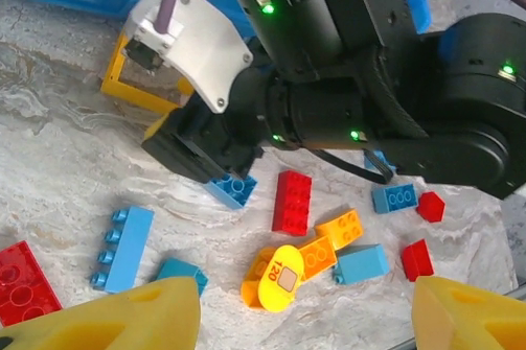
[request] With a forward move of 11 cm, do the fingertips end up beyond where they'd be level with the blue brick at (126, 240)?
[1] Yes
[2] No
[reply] [2]
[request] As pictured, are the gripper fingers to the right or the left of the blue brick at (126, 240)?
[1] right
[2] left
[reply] [1]
